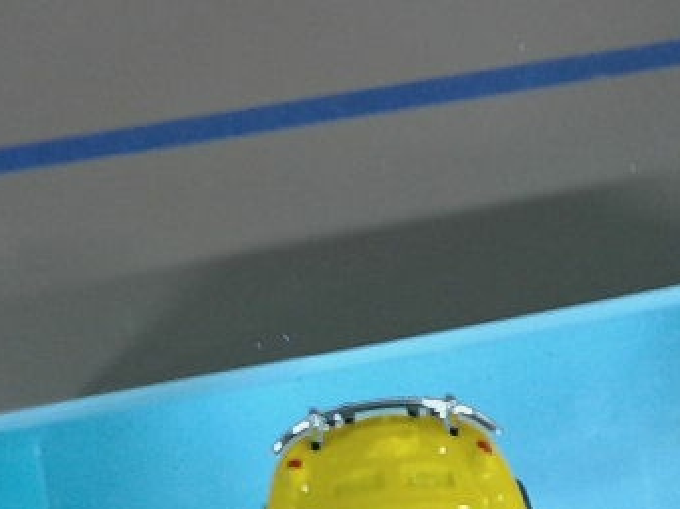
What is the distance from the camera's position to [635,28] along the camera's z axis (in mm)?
337

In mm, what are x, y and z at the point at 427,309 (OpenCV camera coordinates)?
(31, 20, 331)

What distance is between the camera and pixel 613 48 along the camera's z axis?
0.34 meters

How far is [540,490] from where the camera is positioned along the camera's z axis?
326mm

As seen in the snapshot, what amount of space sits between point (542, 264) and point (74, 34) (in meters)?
0.19

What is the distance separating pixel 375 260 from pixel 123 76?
115 mm

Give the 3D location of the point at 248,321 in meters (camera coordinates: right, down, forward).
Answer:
(-0.033, 0.024, 0.331)

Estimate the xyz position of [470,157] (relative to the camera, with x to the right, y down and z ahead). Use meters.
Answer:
(0.048, -0.036, 0.335)

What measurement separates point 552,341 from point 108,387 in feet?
0.53

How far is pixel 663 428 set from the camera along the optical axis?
0.33m

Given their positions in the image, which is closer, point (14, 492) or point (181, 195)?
point (14, 492)

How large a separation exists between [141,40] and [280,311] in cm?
11.3

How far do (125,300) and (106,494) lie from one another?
6.9 cm

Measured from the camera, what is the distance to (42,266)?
0.33 metres

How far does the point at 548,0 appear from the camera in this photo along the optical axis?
0.34 meters

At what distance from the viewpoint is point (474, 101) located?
1.101ft

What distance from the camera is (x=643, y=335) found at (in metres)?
0.33

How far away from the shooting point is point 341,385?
1.077ft

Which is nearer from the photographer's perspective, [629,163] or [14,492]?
[14,492]

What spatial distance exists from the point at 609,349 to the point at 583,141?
7.6cm
